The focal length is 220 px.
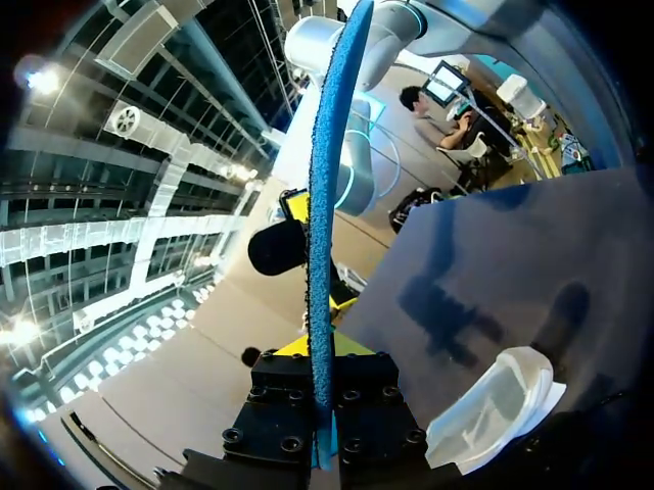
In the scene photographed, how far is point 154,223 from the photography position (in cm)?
399.4

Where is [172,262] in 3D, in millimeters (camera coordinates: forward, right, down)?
(5797, -5011, 417)

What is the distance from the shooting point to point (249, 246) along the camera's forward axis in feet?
0.91

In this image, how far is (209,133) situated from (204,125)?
36.0 centimetres

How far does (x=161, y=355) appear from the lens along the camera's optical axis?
143.0 centimetres

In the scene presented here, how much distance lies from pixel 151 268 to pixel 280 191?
5.61 m

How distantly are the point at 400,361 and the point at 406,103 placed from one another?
6.594ft

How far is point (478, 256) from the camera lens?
1.258 feet

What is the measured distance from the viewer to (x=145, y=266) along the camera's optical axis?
13.614 ft

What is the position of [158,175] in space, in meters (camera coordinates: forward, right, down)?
(3.600, -3.759, -1.699)

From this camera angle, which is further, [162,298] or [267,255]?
[162,298]

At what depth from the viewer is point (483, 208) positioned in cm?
43.5

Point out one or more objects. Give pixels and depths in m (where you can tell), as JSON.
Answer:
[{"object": "insole", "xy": [327, 204], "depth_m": 0.061}, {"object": "shoe", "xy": [496, 403]}]

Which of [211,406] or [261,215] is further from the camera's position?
[261,215]

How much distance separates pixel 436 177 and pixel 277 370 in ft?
7.59

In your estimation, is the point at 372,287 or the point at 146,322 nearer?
the point at 372,287

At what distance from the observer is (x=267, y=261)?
287 millimetres

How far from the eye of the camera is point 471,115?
1303 mm
